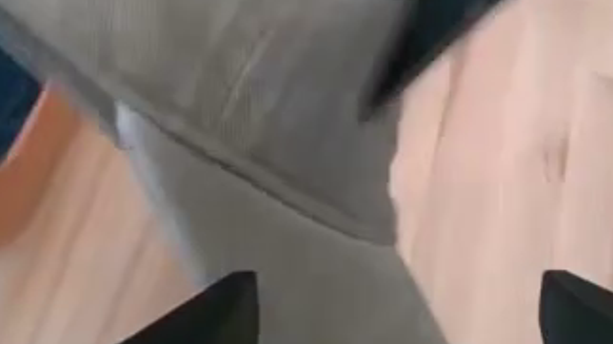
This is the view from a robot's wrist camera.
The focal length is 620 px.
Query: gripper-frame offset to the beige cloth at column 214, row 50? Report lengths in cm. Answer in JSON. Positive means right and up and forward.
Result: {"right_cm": -3.5, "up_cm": 4.2, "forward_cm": 2.1}
